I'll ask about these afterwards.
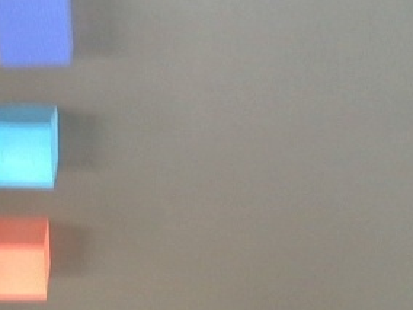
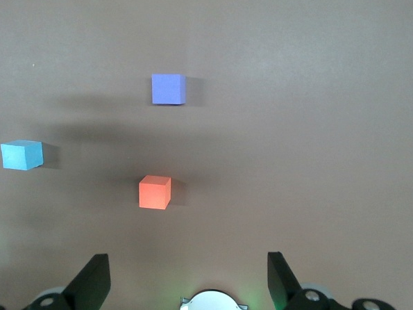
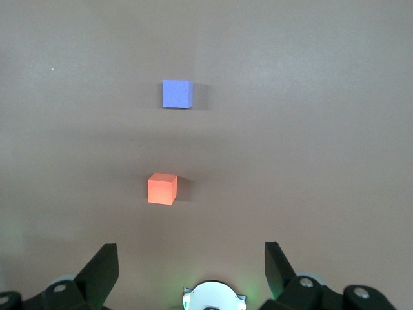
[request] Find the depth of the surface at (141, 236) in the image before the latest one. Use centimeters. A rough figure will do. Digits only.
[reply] 72
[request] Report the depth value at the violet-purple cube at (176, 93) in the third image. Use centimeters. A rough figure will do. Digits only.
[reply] 56
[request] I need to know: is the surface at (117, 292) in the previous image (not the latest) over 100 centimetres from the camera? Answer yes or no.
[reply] No.
